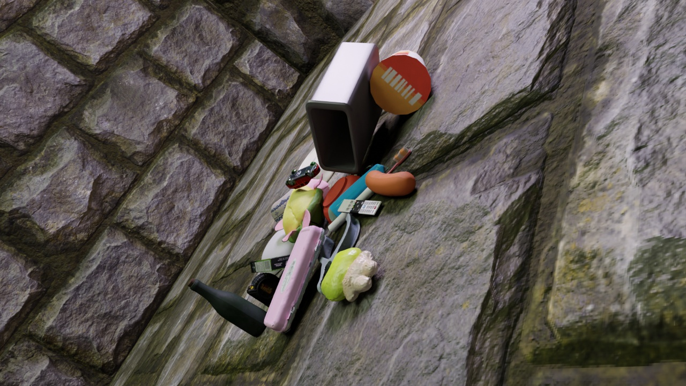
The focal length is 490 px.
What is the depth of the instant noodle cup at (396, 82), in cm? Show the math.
Edge pixels: (400, 50), (400, 115)
True span across the view: about 13.8 cm
Span in pixels = 115 - 50 = 65 px
Depth = focal length * true span / span in pixels = 490 * 13.8 / 65 = 104.0 cm
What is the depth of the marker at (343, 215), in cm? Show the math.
Edge pixels: (326, 233), (371, 189)
True span across the view: about 12.2 cm
Span in pixels = sqrt((371 - 326)^2 + (233 - 189)^2) = 63 px
Depth = focal length * true span / span in pixels = 490 * 12.2 / 63 = 94.9 cm
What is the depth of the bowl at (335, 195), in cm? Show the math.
Edge pixels: (358, 175), (328, 223)
True span across the view: about 12.0 cm
Span in pixels = sqrt((358 - 328)^2 + (223 - 175)^2) = 57 px
Depth = focal length * true span / span in pixels = 490 * 12.0 / 57 = 103.2 cm
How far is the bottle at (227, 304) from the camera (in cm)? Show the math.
Edge pixels: (189, 281), (265, 328)
True span across the view: about 17.9 cm
Span in pixels = sqrt((265 - 189)^2 + (328 - 281)^2) = 89 px
Depth = focal length * true span / span in pixels = 490 * 17.9 / 89 = 98.6 cm
